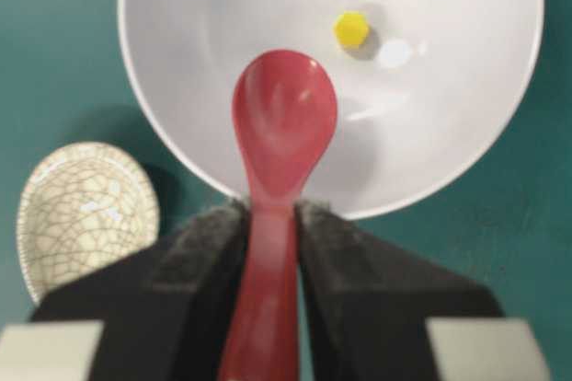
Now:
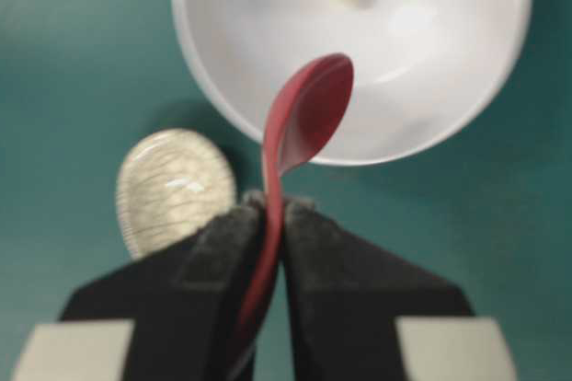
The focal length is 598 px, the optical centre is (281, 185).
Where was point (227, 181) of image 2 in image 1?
[152, 212]
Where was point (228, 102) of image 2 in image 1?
[164, 125]
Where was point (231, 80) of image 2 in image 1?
[171, 98]
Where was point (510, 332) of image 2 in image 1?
out of view
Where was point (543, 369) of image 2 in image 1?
out of view
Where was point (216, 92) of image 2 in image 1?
[150, 111]
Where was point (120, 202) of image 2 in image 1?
[20, 221]
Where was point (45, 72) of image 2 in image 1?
out of view
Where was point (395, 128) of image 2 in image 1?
[359, 180]
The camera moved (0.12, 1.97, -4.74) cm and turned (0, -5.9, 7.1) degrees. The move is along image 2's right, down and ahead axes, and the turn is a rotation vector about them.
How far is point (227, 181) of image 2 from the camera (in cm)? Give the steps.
In image 1: (152, 212)
Lens distortion: small
Without the rotation = (152, 212) rotated by (0, 5.9, -7.1) degrees = (219, 223)
Parallax in y = 223 - 181 = 42 px
Pixels from centre = 223 - 185 = 38 px
Depth = (focal length * move down - pixels from centre * move ahead) / parallax = (598 * 1.97 - 38 * (-4.74)) / 42 = (1178.06 - (-180.12)) / 42 = 1358.18 / 42 = 32.3 cm
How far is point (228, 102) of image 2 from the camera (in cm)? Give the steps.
In image 1: (164, 125)
Lens distortion: small
Without the rotation = (164, 125) rotated by (0, 5.9, -7.1) degrees = (220, 137)
Parallax in y = 137 - 102 = 35 px
Pixels from centre = 137 - 185 = -48 px
Depth = (focal length * move down - pixels from centre * move ahead) / parallax = (598 * 1.97 - (-48) * (-4.74)) / 35 = (1178.06 - 227.52) / 35 = 950.54 / 35 = 27.2 cm
